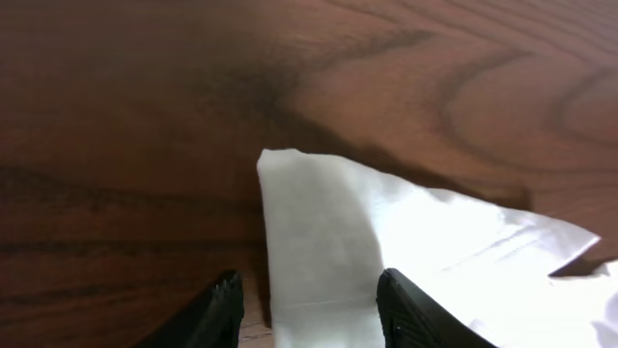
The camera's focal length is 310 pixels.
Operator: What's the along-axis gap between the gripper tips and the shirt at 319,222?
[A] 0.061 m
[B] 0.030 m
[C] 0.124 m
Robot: B
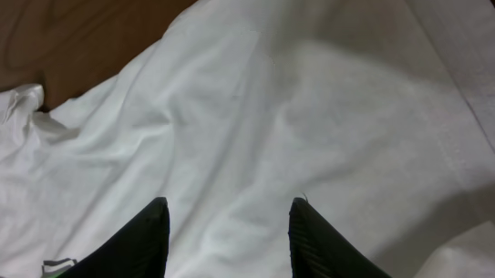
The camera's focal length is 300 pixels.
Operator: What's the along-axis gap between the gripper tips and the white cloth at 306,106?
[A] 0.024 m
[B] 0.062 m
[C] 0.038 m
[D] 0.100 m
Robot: D
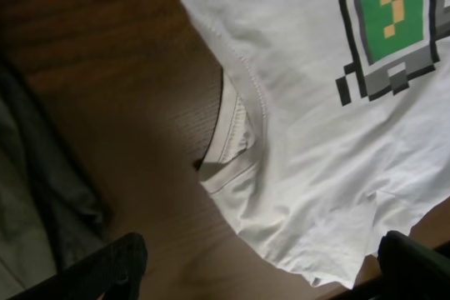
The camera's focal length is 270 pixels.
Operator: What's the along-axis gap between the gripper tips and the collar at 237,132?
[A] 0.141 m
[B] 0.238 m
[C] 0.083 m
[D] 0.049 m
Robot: A
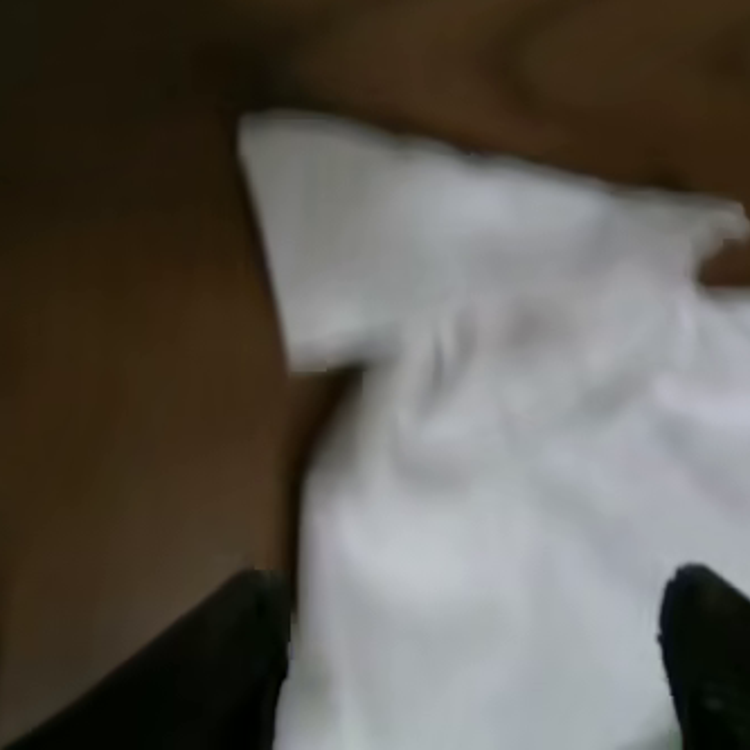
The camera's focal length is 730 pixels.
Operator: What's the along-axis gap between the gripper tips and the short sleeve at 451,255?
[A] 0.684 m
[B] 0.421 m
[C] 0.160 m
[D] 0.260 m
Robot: C
